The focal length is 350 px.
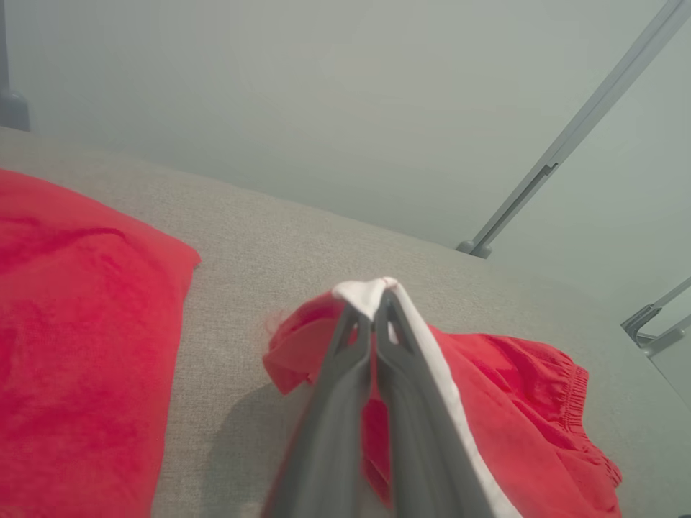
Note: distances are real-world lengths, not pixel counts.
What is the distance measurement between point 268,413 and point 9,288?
0.149 meters

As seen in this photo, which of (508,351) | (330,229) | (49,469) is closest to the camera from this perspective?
(49,469)

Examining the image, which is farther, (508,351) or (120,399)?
(508,351)

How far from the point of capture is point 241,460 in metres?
0.196

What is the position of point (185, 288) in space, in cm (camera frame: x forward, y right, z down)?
(24.9, -10.9, 2.1)

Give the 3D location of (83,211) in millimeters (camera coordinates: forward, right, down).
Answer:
(227, -160, -29)

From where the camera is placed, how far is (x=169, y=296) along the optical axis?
0.231 meters

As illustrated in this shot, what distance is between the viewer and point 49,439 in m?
0.155

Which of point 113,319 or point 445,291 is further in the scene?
point 445,291

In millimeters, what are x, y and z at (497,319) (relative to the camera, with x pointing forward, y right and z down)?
(441, 198, 79)

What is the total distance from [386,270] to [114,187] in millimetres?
264

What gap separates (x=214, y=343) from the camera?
239 mm

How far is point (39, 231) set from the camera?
0.678 feet

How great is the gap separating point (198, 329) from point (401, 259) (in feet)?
0.860

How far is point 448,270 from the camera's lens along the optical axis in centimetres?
47.8

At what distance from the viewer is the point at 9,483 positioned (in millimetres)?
138

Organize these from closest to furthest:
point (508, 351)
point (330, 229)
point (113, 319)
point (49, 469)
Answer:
point (49, 469) < point (113, 319) < point (508, 351) < point (330, 229)

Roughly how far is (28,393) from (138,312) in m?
0.063

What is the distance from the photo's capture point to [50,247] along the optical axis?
206 mm

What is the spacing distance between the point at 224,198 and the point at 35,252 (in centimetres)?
17.8

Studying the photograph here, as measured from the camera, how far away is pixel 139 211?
297mm

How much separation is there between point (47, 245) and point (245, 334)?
0.404 ft

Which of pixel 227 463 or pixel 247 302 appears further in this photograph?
pixel 247 302
